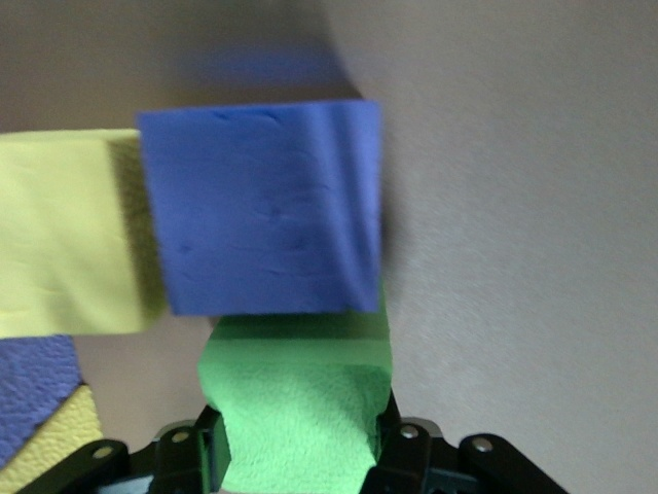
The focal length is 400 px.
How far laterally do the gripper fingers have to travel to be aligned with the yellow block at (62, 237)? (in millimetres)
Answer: 65 mm left
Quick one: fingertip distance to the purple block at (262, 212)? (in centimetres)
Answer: Approx. 9.0 cm
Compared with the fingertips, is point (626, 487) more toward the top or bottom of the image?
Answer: Bottom
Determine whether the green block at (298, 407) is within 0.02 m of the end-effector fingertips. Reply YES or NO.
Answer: NO
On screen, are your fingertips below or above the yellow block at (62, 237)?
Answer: Below
